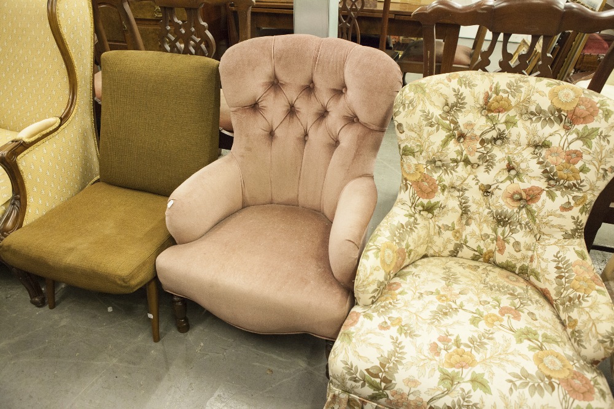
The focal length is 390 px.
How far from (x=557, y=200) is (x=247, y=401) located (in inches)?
45.6

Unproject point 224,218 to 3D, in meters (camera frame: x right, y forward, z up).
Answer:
(-0.32, 1.50, -0.05)

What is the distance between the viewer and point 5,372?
1.40m

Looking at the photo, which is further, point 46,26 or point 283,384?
point 46,26

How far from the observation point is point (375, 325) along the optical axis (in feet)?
3.36

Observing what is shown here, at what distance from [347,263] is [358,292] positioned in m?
0.09

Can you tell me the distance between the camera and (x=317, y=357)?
4.78 feet

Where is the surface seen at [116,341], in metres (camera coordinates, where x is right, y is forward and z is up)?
(-0.73, 1.50, -0.53)

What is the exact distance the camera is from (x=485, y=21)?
118 centimetres

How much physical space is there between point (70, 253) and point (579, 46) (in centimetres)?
249

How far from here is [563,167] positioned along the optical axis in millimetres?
1083

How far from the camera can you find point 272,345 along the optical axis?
4.91 feet

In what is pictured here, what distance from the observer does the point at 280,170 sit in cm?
154

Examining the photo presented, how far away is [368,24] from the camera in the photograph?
8.85 feet

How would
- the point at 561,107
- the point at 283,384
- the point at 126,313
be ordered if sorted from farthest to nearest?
1. the point at 126,313
2. the point at 283,384
3. the point at 561,107

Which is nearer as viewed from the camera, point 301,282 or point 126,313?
point 301,282

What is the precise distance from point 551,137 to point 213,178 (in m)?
1.09

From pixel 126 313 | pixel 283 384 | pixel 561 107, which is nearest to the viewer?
pixel 561 107

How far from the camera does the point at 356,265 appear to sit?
3.75 feet

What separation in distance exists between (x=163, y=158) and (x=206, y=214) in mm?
380

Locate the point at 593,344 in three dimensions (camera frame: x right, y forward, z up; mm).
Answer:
(694, 942, -339)

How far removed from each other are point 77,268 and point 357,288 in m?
0.93

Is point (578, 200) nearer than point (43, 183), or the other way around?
point (578, 200)
